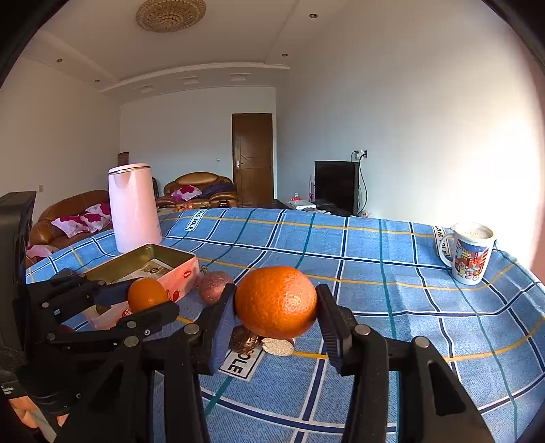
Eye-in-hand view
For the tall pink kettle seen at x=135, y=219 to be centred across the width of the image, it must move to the right.
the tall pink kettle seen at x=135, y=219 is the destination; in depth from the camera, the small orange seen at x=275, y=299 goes farther
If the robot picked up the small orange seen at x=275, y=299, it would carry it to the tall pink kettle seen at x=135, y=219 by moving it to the left in the frame.
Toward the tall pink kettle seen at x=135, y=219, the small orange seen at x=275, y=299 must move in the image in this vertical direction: up.
